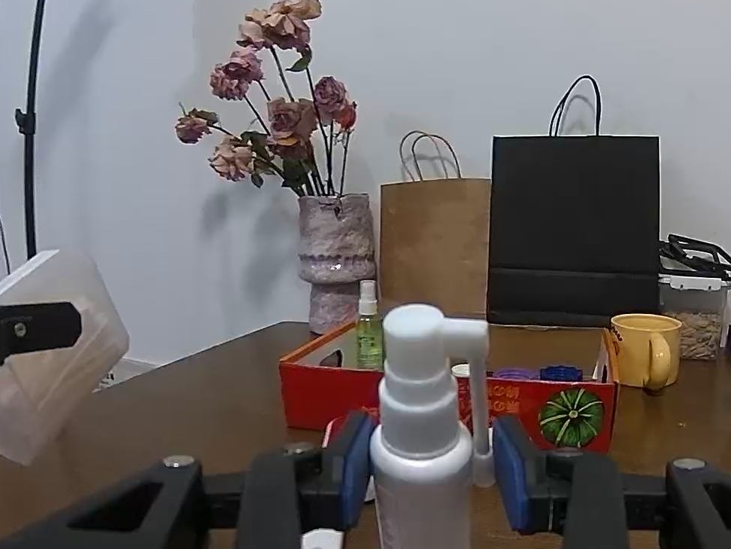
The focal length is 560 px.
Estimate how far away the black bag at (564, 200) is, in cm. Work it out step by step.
True size ≈ 25.1 cm
Endpoints: (491, 199), (659, 203)
Apparent size = √((659 - 491)² + (203 - 199)²) = 168 px
Distance = focal length · true size / apparent size = 560 · 25.1 / 168 = 83.7 cm
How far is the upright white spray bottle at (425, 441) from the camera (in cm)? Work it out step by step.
True size ≈ 2.3 cm
Endpoints: (371, 441), (473, 441)
Apparent size = 473 - 371 = 102 px
Distance = focal length · true size / apparent size = 560 · 2.3 / 102 = 12.6 cm
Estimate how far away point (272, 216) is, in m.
1.10
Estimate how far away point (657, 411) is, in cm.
58.4
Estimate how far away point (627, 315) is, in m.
0.74
